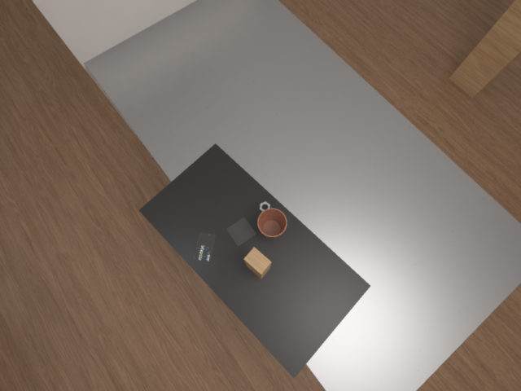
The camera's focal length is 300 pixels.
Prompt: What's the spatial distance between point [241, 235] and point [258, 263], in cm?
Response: ~21 cm

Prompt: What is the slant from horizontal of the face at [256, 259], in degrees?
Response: ~0 deg

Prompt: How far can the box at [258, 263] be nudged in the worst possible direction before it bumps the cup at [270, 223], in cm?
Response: ~6 cm

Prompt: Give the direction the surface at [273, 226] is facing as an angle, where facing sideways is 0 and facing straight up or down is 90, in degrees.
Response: ~89 deg

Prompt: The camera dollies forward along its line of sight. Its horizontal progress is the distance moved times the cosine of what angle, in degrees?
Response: ~71 deg

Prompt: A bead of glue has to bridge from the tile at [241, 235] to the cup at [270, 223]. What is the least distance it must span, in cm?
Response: ~2 cm

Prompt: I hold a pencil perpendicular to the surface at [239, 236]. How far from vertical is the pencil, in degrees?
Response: ~0 deg

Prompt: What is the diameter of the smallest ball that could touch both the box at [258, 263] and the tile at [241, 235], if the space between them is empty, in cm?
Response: ~5 cm

